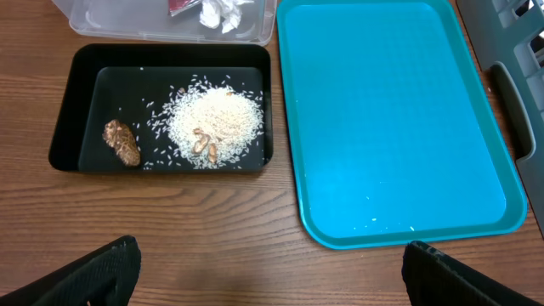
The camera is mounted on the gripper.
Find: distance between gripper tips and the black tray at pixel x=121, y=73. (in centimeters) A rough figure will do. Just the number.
42
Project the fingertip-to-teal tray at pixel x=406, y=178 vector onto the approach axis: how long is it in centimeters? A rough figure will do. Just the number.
26
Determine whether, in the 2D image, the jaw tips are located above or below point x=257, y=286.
Above.
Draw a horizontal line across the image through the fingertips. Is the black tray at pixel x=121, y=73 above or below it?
Above.
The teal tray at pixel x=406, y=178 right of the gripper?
Yes.
